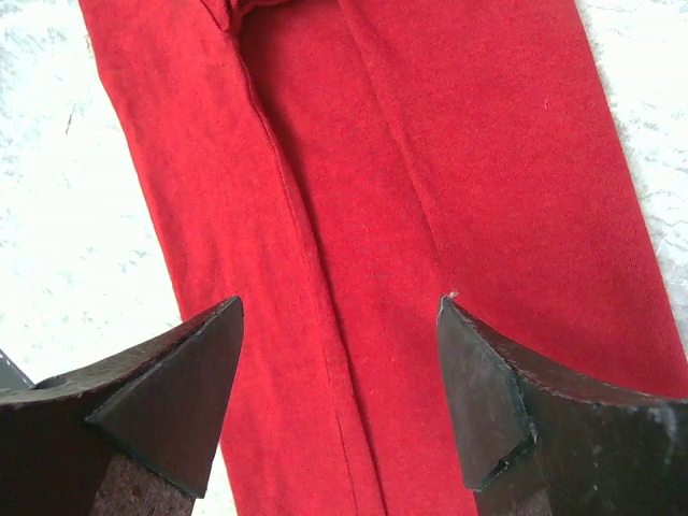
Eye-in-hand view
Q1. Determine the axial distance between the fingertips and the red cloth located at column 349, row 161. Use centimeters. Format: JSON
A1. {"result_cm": 10.3}

